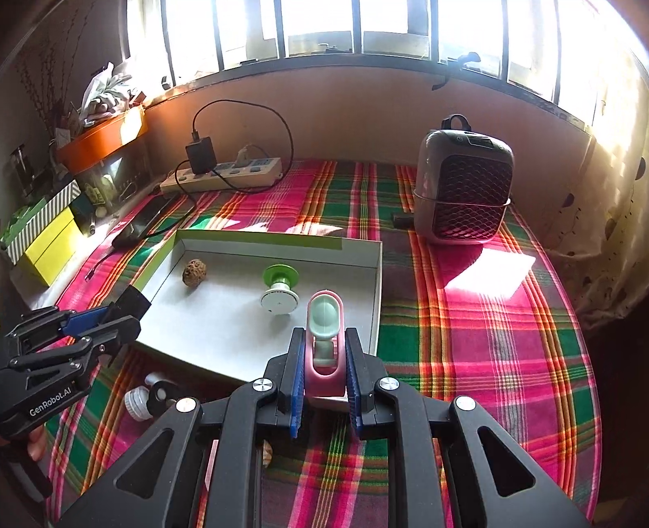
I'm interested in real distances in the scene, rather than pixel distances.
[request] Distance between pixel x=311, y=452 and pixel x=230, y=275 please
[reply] about 19.1 cm
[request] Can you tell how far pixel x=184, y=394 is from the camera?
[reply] about 14.5 cm
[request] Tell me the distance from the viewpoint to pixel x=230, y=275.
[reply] about 25.6 cm
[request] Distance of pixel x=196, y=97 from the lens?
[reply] about 41.3 cm
